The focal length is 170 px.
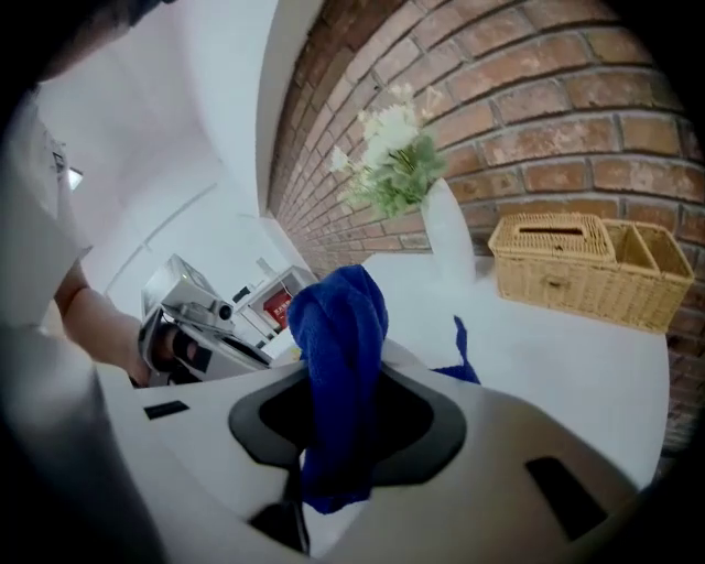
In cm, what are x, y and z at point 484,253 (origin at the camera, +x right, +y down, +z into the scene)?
(31.0, -5.9, 33.0)

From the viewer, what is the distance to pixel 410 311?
0.337 meters

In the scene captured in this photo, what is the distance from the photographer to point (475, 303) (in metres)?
0.257

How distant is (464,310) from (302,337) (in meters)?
0.283

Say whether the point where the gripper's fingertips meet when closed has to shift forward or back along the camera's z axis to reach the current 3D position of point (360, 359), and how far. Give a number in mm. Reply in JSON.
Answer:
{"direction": "back", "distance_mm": 20}

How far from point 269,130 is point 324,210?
17.53 inches

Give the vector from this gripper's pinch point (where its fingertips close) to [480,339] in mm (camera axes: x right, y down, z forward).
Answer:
(199, 37, 99)

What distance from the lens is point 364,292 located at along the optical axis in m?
0.104

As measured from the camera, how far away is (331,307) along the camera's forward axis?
96 mm

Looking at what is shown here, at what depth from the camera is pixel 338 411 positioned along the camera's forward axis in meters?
0.073

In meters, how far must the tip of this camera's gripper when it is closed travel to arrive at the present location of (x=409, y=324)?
0.239

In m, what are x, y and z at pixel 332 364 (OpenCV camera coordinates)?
(-0.010, 0.043, 0.079)

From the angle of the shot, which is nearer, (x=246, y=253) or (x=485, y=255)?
(x=485, y=255)

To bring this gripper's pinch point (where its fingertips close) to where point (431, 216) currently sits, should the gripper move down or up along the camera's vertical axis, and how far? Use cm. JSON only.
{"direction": "up", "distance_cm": 15.4}

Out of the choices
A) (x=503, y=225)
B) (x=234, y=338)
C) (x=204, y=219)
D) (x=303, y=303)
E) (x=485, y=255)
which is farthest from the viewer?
(x=204, y=219)

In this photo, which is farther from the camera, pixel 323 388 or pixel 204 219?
pixel 204 219

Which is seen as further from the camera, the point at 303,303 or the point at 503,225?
the point at 503,225

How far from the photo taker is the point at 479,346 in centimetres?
19.9

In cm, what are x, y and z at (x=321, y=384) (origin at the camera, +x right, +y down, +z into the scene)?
(-1.5, 5.2, 7.4)

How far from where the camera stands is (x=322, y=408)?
0.241ft

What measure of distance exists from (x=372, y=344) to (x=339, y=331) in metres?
0.020

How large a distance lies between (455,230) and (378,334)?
0.785ft

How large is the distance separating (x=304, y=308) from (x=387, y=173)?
0.200 meters

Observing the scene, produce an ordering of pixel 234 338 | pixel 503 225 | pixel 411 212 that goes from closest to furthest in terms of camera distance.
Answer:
pixel 234 338 → pixel 503 225 → pixel 411 212

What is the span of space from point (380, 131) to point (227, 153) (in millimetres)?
1620

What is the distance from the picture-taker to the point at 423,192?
215 millimetres

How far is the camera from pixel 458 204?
310 mm
